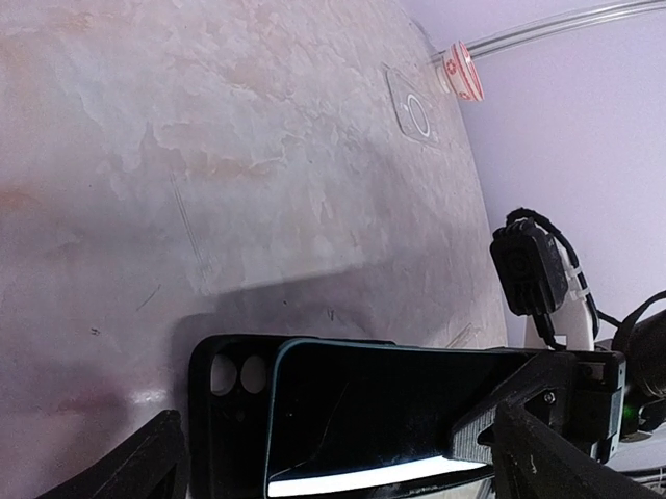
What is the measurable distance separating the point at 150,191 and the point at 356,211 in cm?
14.5

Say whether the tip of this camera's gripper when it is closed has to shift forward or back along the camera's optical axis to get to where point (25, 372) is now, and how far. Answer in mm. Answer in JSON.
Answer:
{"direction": "back", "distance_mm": 21}

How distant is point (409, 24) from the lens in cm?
50.0

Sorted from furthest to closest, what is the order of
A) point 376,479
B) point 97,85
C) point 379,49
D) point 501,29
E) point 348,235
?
point 501,29, point 379,49, point 348,235, point 376,479, point 97,85

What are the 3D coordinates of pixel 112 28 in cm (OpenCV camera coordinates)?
(-8.9, -8.9, 11.0)

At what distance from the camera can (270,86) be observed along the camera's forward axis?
0.618 ft

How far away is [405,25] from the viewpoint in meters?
0.48

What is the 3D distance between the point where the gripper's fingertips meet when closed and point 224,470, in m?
0.06

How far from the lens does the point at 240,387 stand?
0.14 meters

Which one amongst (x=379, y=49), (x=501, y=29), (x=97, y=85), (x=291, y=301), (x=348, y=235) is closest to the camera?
(x=97, y=85)

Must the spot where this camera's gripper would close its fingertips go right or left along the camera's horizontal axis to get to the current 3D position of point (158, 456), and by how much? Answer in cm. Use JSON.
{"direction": "left", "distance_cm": 4.7}

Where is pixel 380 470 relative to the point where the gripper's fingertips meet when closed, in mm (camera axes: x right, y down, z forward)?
(18, 40, 38)

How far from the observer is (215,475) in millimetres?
114

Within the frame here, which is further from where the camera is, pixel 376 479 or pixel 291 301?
pixel 291 301

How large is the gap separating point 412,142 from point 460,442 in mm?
301

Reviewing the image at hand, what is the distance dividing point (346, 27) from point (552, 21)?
60.5 centimetres

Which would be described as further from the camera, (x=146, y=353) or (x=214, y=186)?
(x=214, y=186)

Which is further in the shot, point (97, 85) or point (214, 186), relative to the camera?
point (214, 186)

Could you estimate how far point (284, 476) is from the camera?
11.7 centimetres

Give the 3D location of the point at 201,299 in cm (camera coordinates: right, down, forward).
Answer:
(-5.0, 1.9, 13.2)

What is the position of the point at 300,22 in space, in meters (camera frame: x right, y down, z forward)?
(-0.024, -0.163, 0.228)

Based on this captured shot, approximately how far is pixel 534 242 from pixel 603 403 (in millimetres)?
97

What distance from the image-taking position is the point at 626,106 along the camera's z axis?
53.4cm

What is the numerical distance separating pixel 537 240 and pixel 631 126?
64.7 centimetres

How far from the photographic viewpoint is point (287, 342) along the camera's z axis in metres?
0.13

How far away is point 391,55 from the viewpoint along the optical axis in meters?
0.38

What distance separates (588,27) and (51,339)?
930 mm
